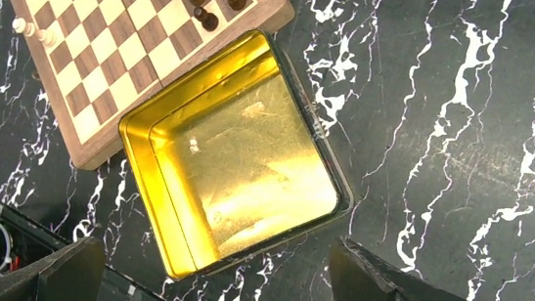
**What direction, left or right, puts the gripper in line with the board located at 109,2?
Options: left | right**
left

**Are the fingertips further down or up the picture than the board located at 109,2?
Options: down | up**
down

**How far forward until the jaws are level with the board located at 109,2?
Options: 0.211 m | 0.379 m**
0.379 m

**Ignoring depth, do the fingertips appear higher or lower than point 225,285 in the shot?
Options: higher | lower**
higher

